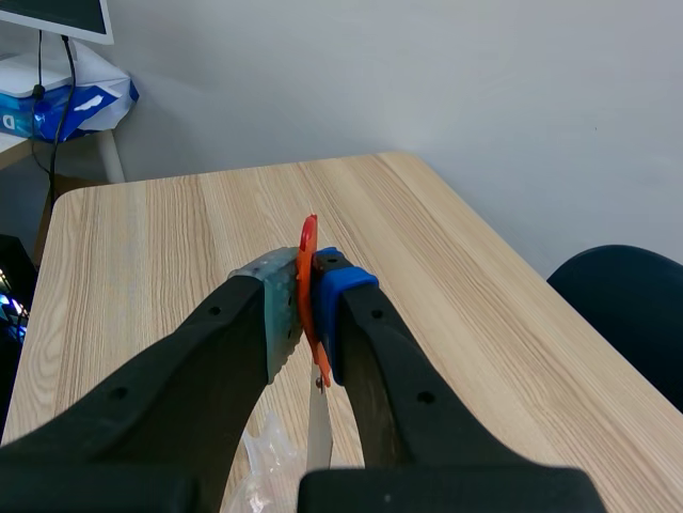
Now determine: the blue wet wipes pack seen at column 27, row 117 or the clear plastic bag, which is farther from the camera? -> blue wet wipes pack
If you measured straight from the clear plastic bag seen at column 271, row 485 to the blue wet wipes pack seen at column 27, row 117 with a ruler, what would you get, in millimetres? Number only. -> 739
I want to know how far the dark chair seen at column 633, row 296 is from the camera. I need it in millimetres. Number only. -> 486
